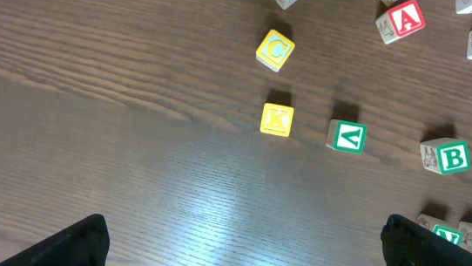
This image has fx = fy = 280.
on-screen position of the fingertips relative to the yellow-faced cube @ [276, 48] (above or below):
below
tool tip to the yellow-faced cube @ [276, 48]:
9 in
